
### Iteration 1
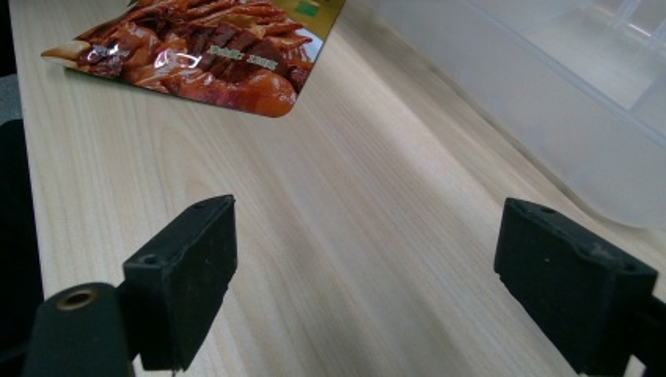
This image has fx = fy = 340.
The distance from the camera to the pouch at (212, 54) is 206 mm.
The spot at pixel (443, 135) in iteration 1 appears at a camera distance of 175 mm.

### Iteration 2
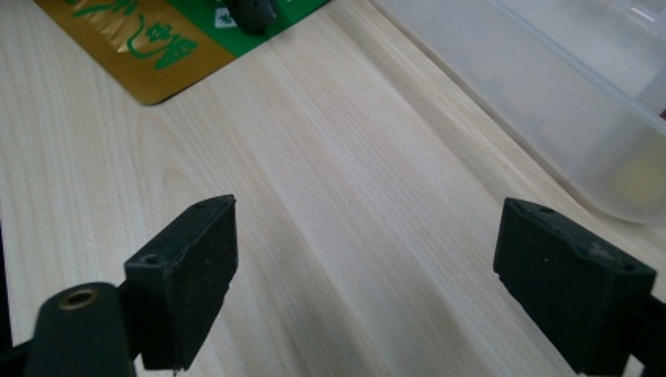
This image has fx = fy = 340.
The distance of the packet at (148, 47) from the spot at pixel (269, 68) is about 75 mm.
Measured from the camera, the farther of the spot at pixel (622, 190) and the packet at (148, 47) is the packet at (148, 47).
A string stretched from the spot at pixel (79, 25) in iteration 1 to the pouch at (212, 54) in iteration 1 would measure 123 mm.
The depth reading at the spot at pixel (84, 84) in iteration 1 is 210 mm.
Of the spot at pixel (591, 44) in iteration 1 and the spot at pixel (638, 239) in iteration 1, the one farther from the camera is the spot at pixel (591, 44) in iteration 1.
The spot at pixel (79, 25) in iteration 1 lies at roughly 245 mm from the camera.
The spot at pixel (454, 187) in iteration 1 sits 158 mm from the camera.
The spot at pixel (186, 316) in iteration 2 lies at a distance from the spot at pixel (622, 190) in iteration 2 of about 148 mm.
